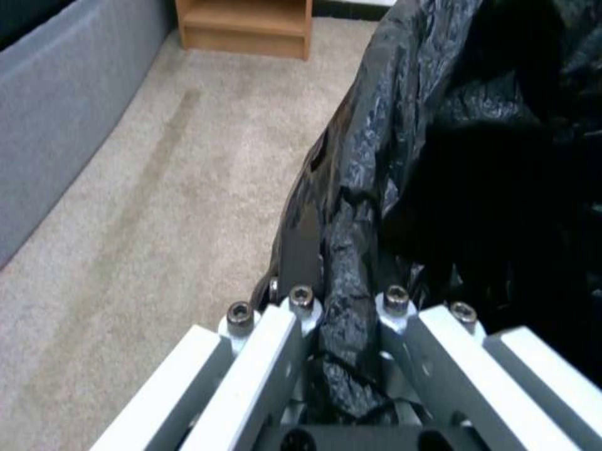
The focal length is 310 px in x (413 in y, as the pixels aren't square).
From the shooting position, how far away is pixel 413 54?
131 mm

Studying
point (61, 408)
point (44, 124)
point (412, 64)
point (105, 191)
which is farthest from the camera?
point (105, 191)

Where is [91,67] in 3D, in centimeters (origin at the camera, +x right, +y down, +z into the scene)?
(-42.9, -24.3, 62.6)

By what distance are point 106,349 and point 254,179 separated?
1.111ft

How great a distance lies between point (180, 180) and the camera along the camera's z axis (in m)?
0.62

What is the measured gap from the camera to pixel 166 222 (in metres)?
0.55

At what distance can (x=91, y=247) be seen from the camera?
20.13 inches

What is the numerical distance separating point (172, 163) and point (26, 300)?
29.9 cm

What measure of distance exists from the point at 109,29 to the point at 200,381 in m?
0.81

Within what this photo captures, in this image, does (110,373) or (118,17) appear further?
(118,17)

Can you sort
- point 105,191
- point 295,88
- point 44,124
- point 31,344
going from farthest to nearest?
1. point 295,88
2. point 105,191
3. point 44,124
4. point 31,344

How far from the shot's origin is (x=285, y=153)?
0.69m

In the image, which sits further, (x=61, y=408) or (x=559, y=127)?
(x=61, y=408)

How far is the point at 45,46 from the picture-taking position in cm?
52.5

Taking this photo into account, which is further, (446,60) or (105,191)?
(105,191)

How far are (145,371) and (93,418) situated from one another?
65mm

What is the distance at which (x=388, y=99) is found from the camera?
123 millimetres

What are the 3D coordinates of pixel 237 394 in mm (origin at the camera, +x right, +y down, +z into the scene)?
(-14, 28, 66)

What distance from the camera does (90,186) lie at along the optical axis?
592 millimetres

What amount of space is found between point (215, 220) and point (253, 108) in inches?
12.40

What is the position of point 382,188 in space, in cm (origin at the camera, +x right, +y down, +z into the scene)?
(3.3, -1.1, 12.1)

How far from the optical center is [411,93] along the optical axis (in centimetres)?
13.0

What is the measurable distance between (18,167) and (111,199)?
0.442 feet
